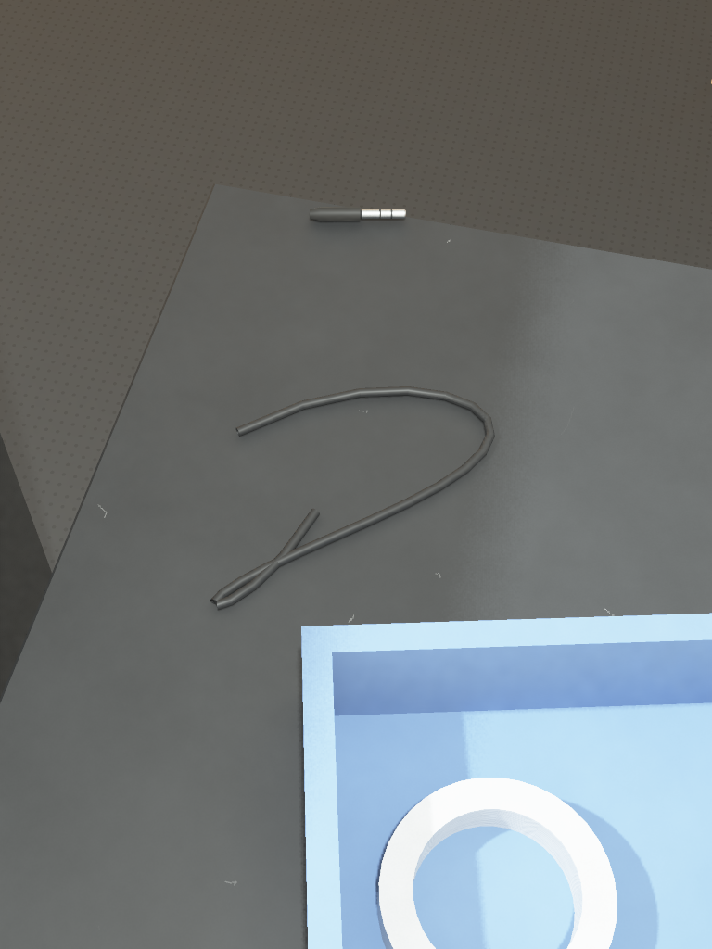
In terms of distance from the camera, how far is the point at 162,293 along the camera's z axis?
73.77 inches

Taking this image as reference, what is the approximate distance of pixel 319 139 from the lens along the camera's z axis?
206.1 centimetres

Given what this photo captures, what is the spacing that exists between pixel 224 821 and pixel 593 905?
17.7 centimetres

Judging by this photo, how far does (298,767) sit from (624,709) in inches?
6.57

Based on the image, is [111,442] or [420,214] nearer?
[111,442]

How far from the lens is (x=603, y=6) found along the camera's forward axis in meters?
2.262

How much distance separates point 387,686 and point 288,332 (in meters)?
0.262

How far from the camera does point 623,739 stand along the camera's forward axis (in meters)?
0.643

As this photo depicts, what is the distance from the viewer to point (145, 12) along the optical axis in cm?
223.6

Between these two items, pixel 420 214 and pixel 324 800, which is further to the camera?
pixel 420 214

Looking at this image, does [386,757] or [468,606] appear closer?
[386,757]

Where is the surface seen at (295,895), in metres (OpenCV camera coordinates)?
(-0.028, 0.197, 0.601)

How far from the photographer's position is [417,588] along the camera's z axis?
693 millimetres

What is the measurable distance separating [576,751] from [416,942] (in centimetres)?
13.1

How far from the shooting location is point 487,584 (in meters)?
0.695

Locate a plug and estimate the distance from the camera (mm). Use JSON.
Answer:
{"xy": [353, 213], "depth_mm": 839}

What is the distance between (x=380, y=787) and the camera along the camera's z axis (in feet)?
2.060

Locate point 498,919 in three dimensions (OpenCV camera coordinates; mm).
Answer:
(66, 205, 593)
